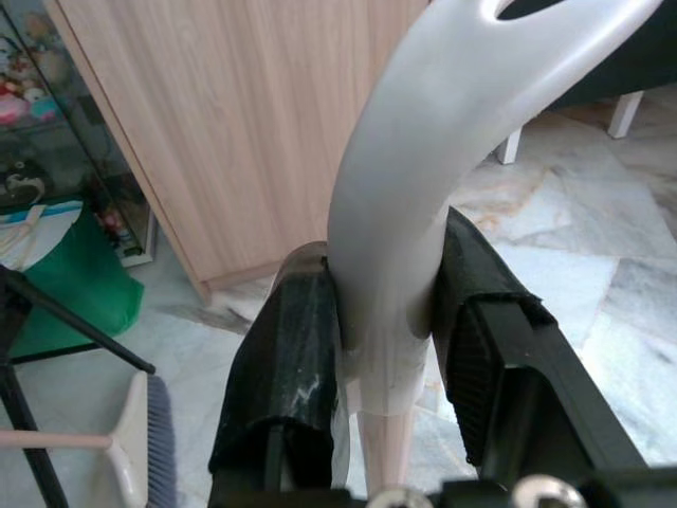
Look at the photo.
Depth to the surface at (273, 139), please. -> About 31.0 inches.
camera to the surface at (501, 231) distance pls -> About 43.7 inches.
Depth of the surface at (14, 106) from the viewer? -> About 34.8 inches.
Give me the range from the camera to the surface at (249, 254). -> About 37.8 inches.
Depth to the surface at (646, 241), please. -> About 41.0 inches.
